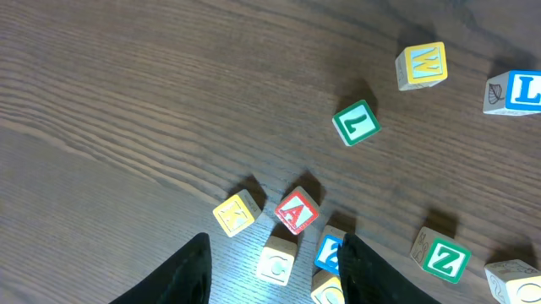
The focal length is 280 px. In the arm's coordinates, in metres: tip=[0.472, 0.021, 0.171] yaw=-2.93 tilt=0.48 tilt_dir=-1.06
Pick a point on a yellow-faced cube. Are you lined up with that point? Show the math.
Yellow-faced cube: at (276, 258)
Where the gripper would land: (296, 191)
Error right in the picture ≈ -0.017 m
Error up in the picture ≈ -0.061 m
Picture right, in the arm's axes = (cos(yaw), sin(yaw)) = (cos(-2.93), sin(-2.93)) = (-0.978, -0.210)
Picture up, in the arm's axes = (-sin(yaw), cos(yaw)) = (0.210, -0.978)
Move = error right × picture right + error up × picture up = -0.017 × (-0.978, -0.210) + (-0.061) × (0.210, -0.978) = (0.004, 0.063) m
New position = tip + move = (0.472, 0.021) + (0.004, 0.063) = (0.476, 0.084) m
Length of the move = √(0.004² + 0.063²) = 0.063 m
Lined up (within 0.02 m)? 0.063 ≥ 0.02, so no
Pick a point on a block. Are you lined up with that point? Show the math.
Block: at (440, 256)
Where the gripper would land: (296, 191)
Error right in the picture ≈ 0.118 m
Error up in the picture ≈ -0.049 m
Picture right, in the arm's axes = (cos(yaw), sin(yaw)) = (cos(-2.93), sin(-2.93)) = (-0.978, -0.210)
Picture up, in the arm's axes = (-sin(yaw), cos(yaw)) = (0.210, -0.978)
Move = error right × picture right + error up × picture up = 0.118 × (-0.978, -0.210) + (-0.049) × (0.210, -0.978) = (-0.126, 0.023) m
New position = tip + move = (0.472, 0.021) + (-0.126, 0.023) = (0.346, 0.044) m
Length of the move = √((-0.126)² + 0.023²) = 0.128 m
Lined up (within 0.02 m)? 0.128 ≥ 0.02, so no
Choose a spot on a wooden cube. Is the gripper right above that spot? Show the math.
Wooden cube: at (237, 212)
Where the gripper would land: (296, 191)
Error right in the picture ≈ -0.052 m
Error up in the picture ≈ -0.020 m
Picture right, in the arm's axes = (cos(yaw), sin(yaw)) = (cos(-2.93), sin(-2.93)) = (-0.978, -0.210)
Picture up, in the arm's axes = (-sin(yaw), cos(yaw)) = (0.210, -0.978)
Move = error right × picture right + error up × picture up = -0.052 × (-0.978, -0.210) + (-0.020) × (0.210, -0.978) = (0.047, 0.030) m
New position = tip + move = (0.472, 0.021) + (0.047, 0.030) = (0.519, 0.051) m
Length of the move = √(0.047² + 0.030²) = 0.056 m
Lined up (within 0.02 m)? 0.056 ≥ 0.02, so no
